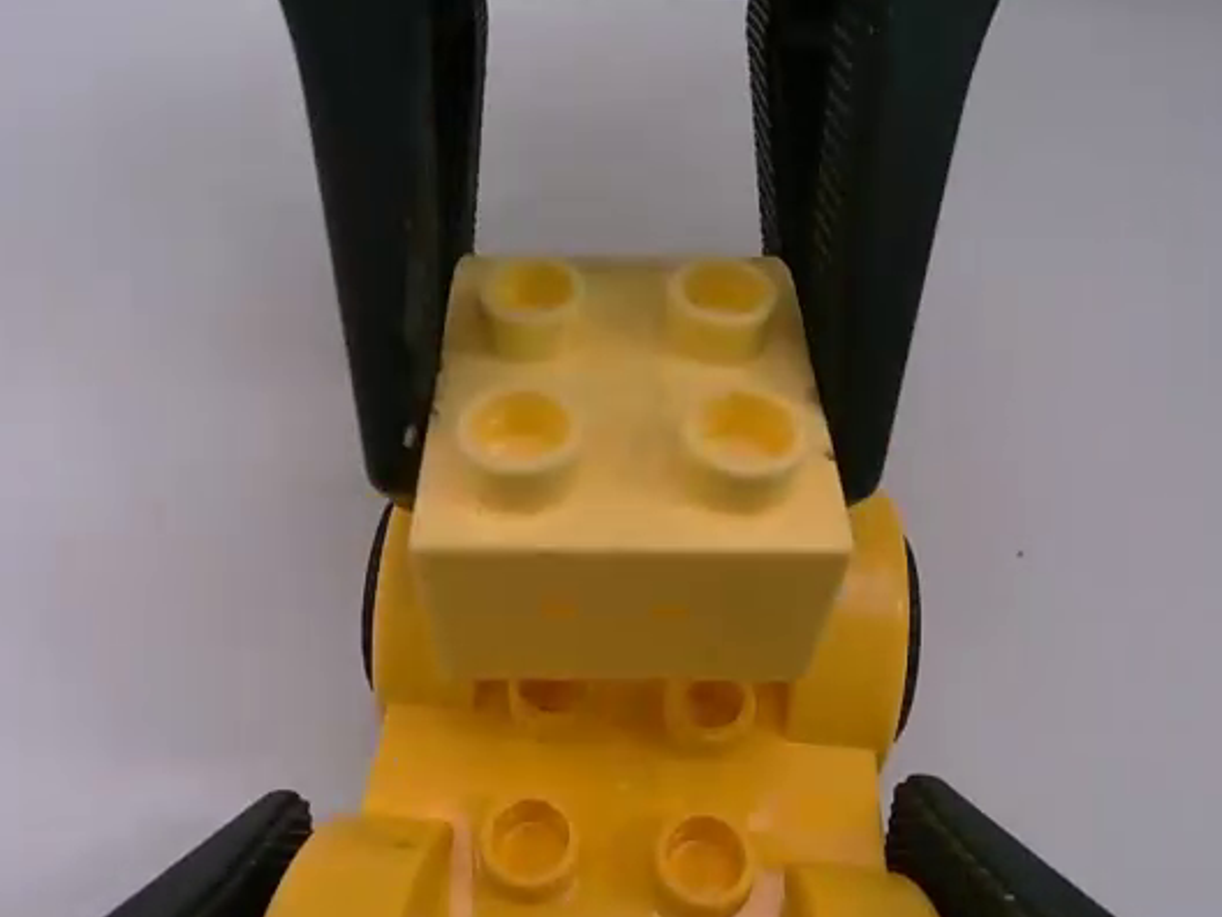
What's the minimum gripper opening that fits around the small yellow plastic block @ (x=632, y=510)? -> Best guess: 3.4 cm.
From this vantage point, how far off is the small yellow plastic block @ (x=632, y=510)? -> Close to 7.1 cm.
